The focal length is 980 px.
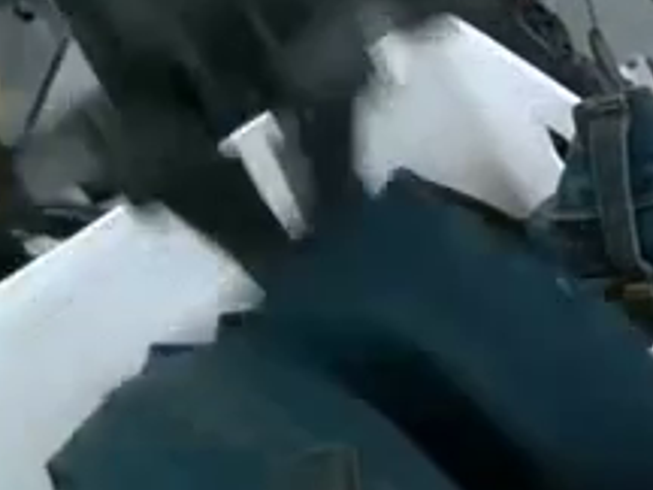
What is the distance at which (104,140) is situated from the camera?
258 millimetres

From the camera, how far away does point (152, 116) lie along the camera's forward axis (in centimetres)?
25.4

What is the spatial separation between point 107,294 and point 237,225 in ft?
0.955

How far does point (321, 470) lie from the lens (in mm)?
94

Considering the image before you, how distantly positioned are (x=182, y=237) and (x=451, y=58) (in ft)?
0.555

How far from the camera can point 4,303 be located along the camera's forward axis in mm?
540

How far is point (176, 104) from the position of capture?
255 millimetres

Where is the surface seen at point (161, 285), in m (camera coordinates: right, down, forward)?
(-0.085, 0.023, 0.536)

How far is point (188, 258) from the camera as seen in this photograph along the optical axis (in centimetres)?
52.8

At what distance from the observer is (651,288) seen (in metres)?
0.313

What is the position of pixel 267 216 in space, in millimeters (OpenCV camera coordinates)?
(-15, -7, 269)

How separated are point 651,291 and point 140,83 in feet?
0.568

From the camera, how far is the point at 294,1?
246 mm

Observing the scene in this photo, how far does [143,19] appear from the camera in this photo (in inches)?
9.57

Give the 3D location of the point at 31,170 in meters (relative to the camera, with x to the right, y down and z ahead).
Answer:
(-0.074, -0.018, 0.264)
